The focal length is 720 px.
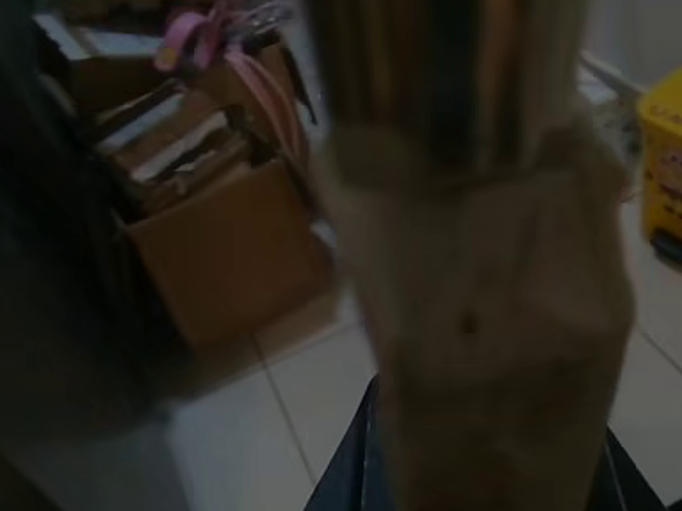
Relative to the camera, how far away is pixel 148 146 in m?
1.172

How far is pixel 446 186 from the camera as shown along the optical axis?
0.055 meters

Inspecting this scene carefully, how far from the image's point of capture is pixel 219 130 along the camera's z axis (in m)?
1.194

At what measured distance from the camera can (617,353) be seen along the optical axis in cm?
6.1

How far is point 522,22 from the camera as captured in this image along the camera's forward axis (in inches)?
2.00

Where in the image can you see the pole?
(467, 145)

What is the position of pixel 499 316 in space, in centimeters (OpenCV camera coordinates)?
(1.3, 0.5, 5.8)

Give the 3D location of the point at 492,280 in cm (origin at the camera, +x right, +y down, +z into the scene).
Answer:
(1.2, 0.2, 5.7)

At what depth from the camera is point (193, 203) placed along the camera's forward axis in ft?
3.792

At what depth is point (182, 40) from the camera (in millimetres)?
1328

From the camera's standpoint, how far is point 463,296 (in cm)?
5.8
